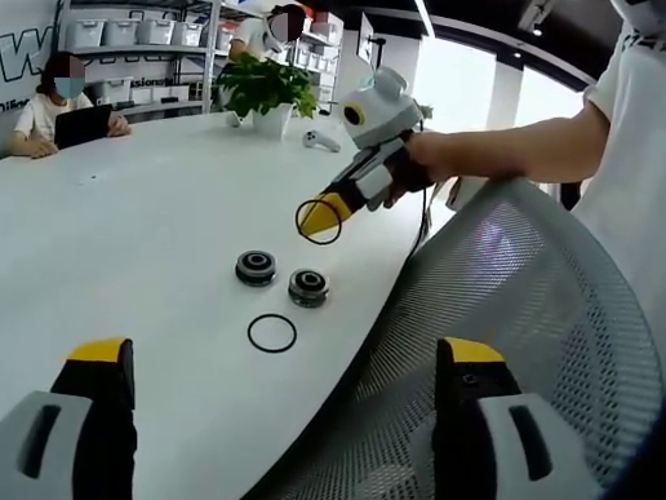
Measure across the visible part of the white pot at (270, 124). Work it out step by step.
Actual span ≈ 12.7 cm
Edge pixels: (253, 112), (287, 123)
Span in pixels = √((287 - 253)² + (123 - 112)²) = 36 px
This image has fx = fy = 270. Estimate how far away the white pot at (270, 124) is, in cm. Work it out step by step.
Depth = focal length · actual span / span in pixels = 270 · 12.7 / 36 = 95.2 cm
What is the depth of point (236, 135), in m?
0.927
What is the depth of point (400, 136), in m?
0.257
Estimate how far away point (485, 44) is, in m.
3.510
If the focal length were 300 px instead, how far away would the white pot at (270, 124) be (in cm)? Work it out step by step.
Depth = focal length · actual span / span in pixels = 300 · 12.7 / 36 = 105.8 cm
